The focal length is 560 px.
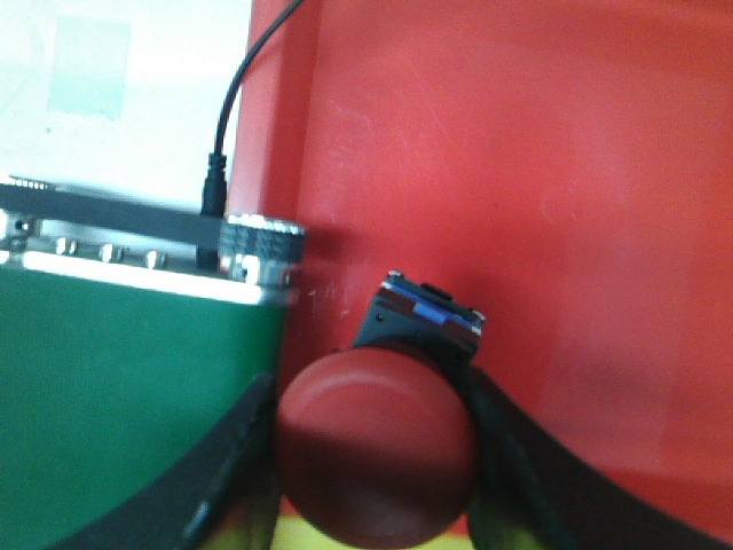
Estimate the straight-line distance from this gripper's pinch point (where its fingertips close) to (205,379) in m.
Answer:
0.077

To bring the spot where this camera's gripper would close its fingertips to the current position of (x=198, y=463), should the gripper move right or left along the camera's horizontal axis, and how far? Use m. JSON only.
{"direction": "left", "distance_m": 0.026}

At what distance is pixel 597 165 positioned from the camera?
9.84 inches

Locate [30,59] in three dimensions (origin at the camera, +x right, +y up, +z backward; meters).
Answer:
(-0.140, 0.085, -0.239)

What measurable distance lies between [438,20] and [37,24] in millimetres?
170

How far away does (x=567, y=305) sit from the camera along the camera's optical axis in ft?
0.819

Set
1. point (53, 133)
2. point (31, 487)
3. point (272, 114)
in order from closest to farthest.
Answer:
point (31, 487)
point (272, 114)
point (53, 133)

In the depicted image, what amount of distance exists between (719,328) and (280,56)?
22.2cm

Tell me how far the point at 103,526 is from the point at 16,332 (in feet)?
0.417

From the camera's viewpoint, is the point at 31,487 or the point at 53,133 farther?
the point at 53,133

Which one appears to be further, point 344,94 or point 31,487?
point 344,94

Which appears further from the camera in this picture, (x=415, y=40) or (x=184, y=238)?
(x=415, y=40)

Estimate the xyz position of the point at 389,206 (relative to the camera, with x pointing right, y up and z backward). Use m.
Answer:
(0.012, 0.024, -0.246)

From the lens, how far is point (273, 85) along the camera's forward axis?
21.5 centimetres

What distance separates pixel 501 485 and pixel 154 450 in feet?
0.412

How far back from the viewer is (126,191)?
9.42 inches

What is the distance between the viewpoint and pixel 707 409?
0.828 feet

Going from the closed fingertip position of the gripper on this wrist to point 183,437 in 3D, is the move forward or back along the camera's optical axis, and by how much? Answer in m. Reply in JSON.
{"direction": "forward", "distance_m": 0.057}

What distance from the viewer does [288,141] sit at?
0.745 ft

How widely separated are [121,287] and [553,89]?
0.634ft

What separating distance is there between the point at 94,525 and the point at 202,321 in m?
0.108

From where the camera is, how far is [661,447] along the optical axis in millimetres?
250

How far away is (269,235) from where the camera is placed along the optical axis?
0.175 m

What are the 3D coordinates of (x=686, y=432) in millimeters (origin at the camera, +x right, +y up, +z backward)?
(143, -75, -251)

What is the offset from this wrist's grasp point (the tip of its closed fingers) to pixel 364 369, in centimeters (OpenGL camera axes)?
(-0.3, 1.4, 2.4)

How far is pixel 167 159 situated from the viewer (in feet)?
0.789

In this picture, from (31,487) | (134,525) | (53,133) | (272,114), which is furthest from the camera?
(53,133)
